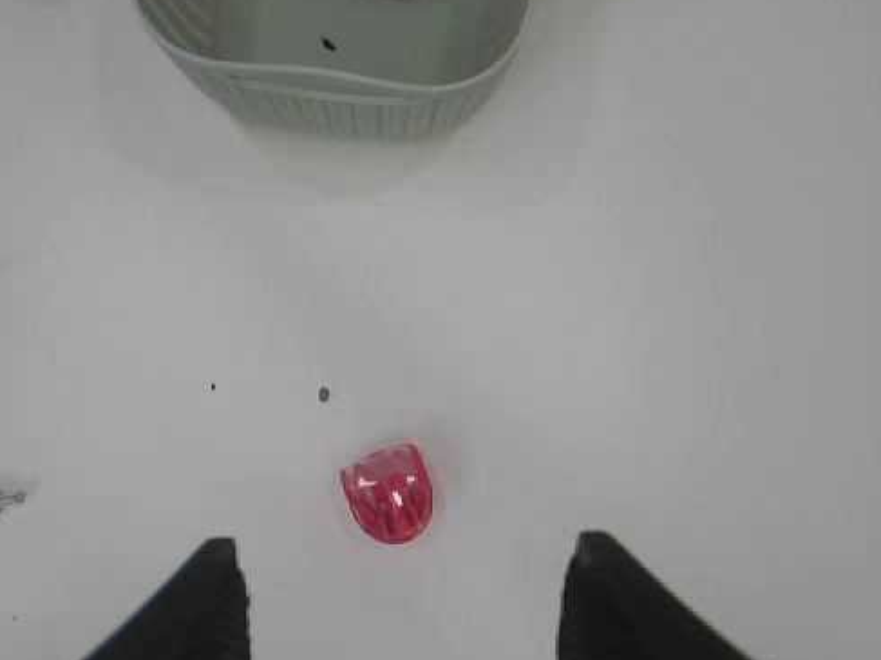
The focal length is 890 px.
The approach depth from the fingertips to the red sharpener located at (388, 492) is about 23 centimeters.
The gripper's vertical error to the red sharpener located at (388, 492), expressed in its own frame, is 13 centimeters down.
